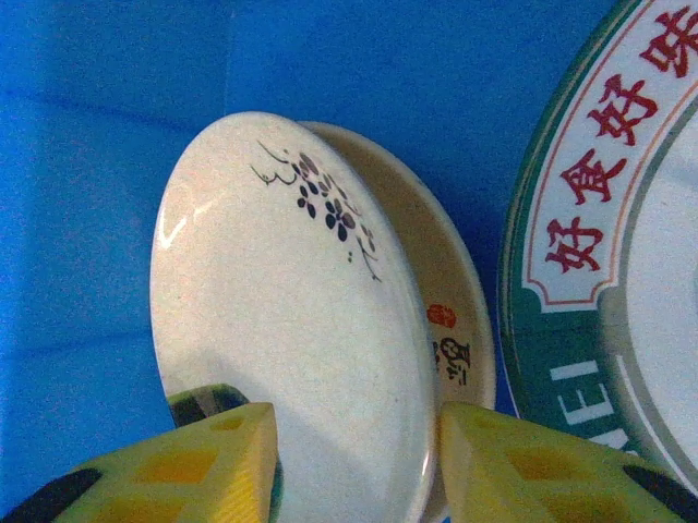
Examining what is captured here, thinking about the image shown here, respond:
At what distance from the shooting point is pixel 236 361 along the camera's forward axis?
6.91 inches

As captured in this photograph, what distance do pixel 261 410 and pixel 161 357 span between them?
12.2 cm

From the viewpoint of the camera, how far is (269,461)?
8.8 cm

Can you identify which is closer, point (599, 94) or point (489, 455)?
point (489, 455)

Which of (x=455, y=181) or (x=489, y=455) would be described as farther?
(x=455, y=181)

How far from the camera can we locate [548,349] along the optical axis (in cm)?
10.3

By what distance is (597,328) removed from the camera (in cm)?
10.1

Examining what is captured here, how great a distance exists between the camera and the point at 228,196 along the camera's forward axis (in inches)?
6.13

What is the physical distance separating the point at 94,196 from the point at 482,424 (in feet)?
0.531

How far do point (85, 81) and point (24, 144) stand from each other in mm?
31

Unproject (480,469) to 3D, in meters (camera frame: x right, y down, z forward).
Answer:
(0.020, 0.032, 0.066)

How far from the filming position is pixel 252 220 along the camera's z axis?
157 mm

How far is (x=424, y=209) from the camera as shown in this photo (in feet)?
0.401

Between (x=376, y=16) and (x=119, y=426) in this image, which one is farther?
(x=119, y=426)

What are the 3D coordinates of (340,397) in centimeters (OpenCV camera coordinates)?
(-0.3, 4.4, 14.3)

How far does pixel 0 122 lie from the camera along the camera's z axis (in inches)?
5.55

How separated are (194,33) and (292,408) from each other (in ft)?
0.516
